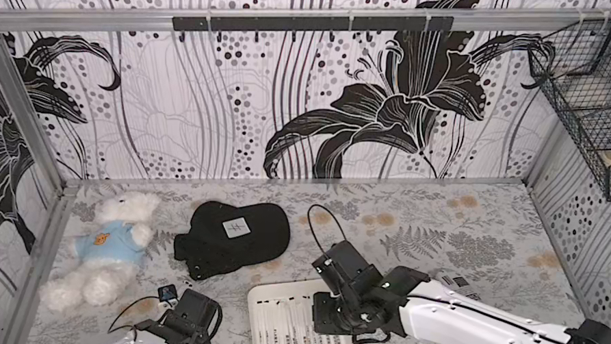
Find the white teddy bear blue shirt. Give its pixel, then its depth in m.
(110, 252), 1.018 m
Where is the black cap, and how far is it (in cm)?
(220, 237), 108.7 cm
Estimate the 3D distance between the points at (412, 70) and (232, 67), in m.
0.38
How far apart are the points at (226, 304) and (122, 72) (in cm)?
53.0
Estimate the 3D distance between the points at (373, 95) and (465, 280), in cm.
44.2
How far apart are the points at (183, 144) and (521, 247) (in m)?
0.81
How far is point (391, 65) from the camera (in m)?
1.04
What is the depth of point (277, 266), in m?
1.08
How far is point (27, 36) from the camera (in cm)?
97.9
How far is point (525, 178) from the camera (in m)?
1.26
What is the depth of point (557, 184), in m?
1.19
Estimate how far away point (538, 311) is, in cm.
101.1
